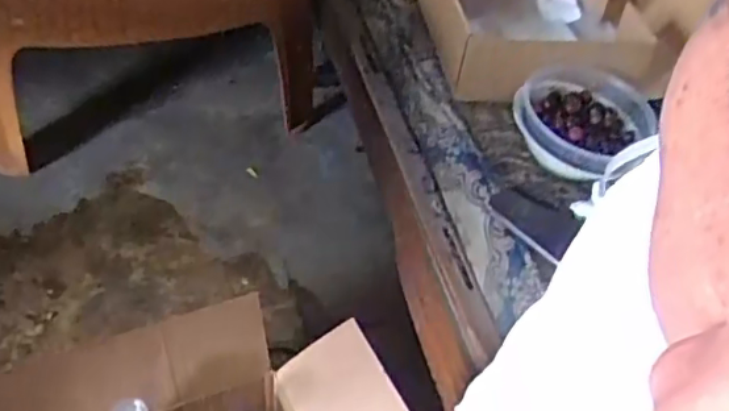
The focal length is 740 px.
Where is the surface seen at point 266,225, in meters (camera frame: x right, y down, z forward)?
(-0.164, 0.034, 1.229)

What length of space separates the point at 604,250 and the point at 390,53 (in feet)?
2.663

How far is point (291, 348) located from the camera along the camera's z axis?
3.646ft

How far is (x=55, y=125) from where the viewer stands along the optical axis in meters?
1.517

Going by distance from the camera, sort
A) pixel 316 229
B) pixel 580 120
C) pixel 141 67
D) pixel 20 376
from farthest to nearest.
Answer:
pixel 141 67
pixel 316 229
pixel 580 120
pixel 20 376

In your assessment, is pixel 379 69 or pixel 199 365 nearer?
pixel 199 365

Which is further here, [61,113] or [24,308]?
[61,113]

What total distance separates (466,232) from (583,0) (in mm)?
480

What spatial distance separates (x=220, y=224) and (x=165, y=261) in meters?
0.108

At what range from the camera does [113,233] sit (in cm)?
126.8

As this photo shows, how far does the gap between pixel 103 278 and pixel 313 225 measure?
348 mm

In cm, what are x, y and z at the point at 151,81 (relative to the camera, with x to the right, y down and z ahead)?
(-43.7, -25.5, 151.0)

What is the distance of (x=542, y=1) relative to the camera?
109.9 cm

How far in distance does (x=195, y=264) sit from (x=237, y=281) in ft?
0.305

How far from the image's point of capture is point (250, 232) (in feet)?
4.047

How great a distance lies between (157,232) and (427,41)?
1.830 feet

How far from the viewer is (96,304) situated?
1.123 meters

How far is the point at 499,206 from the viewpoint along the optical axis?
0.815 m

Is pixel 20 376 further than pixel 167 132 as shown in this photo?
No

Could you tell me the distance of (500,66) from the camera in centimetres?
93.2

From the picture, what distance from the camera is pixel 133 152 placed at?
1.369 meters

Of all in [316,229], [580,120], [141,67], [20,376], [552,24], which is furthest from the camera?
[141,67]

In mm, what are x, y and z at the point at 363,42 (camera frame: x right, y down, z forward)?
(-1, -250, 1132)
